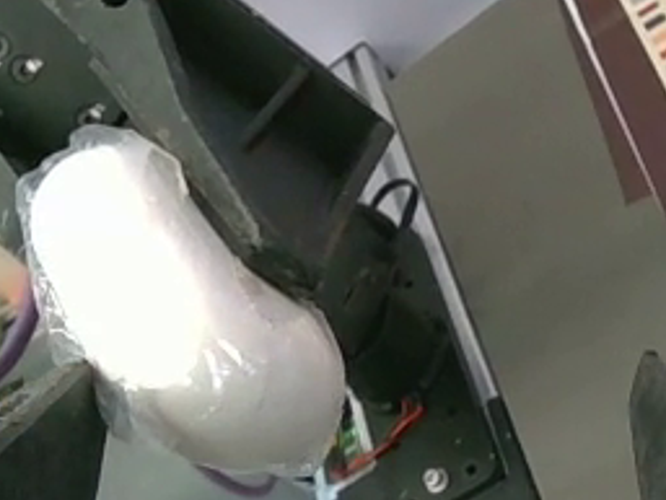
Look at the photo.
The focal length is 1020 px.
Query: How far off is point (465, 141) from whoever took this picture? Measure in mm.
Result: I'd say 691 mm.
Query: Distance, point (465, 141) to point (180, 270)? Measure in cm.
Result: 55.9 cm
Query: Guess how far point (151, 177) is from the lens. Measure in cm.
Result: Maybe 16.1 cm.
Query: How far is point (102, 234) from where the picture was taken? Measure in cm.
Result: Maybe 15.3 cm.
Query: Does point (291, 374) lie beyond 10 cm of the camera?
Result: Yes.
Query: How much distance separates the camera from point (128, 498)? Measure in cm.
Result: Its depth is about 72.0 cm.
